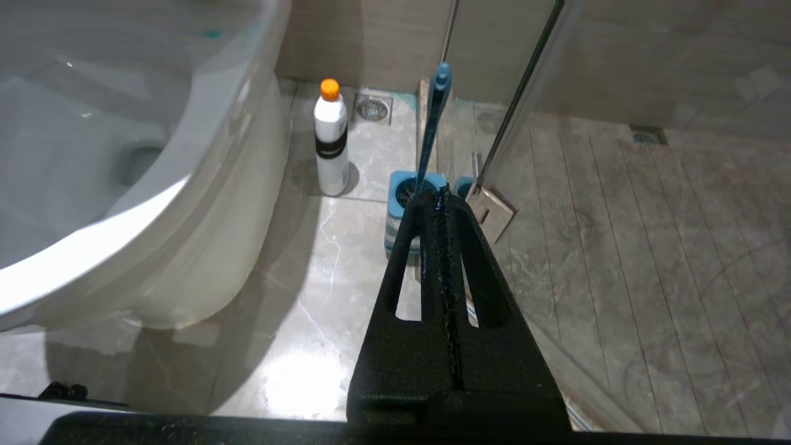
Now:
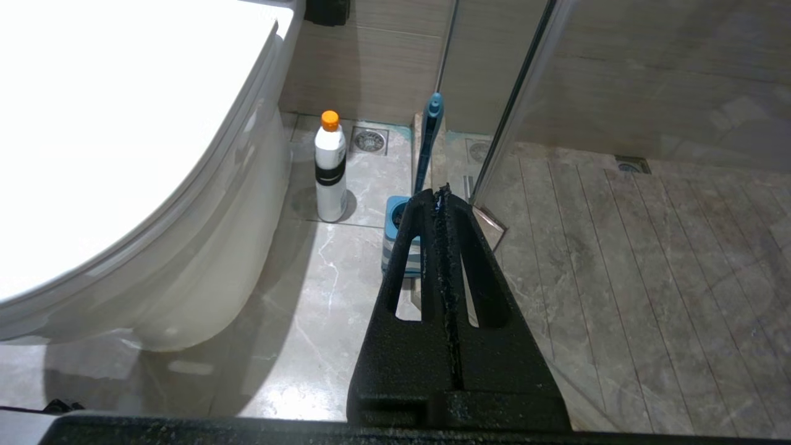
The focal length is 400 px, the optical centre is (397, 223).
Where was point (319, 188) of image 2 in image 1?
[319, 161]
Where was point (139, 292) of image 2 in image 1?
[130, 279]
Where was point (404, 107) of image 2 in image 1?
[409, 73]
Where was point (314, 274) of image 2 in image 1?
[316, 250]
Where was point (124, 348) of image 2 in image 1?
[125, 326]
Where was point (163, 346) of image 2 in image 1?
[163, 324]
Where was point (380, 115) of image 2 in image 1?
[384, 81]
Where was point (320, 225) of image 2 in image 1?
[321, 199]
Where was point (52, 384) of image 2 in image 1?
[54, 362]
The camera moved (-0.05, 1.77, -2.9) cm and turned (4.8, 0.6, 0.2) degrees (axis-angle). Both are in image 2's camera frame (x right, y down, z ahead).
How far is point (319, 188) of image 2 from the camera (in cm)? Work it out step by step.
In image 1: (319, 161)
Lens distortion: small
Without the rotation = (319, 161) rotated by (-4.8, -0.6, -0.2) degrees = (315, 195)
Disparity in y = 195 - 188 = 7 px, too small to triangulate
Estimated depth ~ 82.0 cm
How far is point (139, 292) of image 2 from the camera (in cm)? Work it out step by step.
In image 1: (130, 279)
Lens distortion: small
Without the rotation = (130, 279) rotated by (-4.8, -0.6, -0.2) degrees = (120, 315)
Disparity in y = 315 - 292 = 23 px
Pixels from centre = 315 - 223 = 92 px
Depth = (focal length * move down - pixels from centre * move ahead) / disparity = (400 * 1.77 - 92 * (-2.9)) / 23 = (708 - (-266.8)) / 23 = 974.8 / 23 = 42.4 cm
